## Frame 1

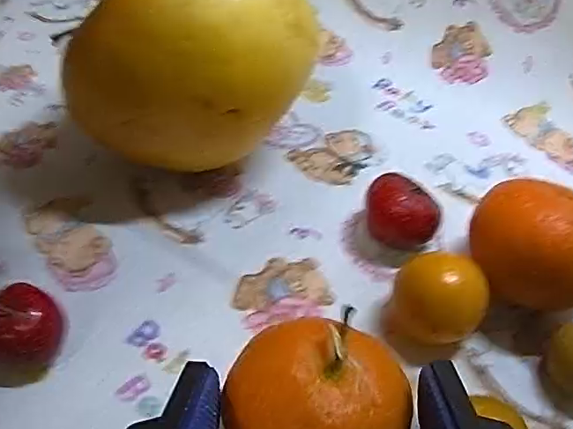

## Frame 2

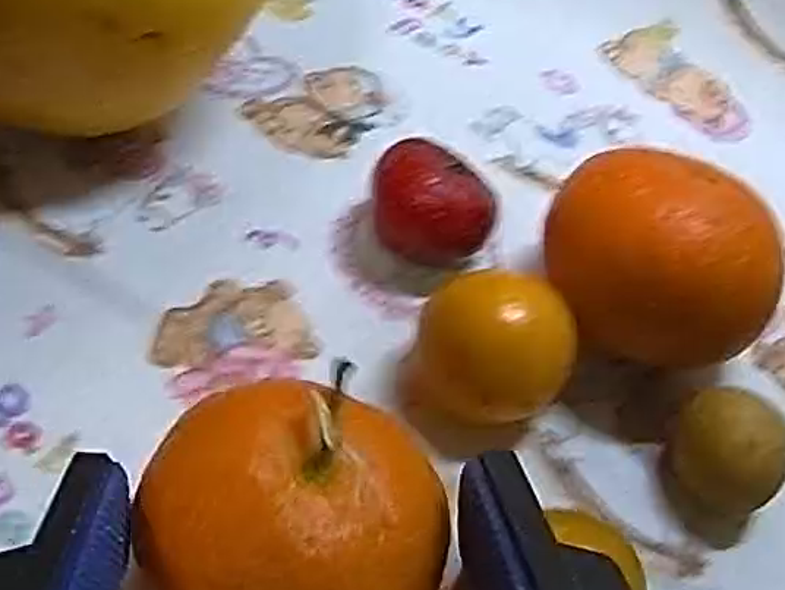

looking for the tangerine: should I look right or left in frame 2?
Right.
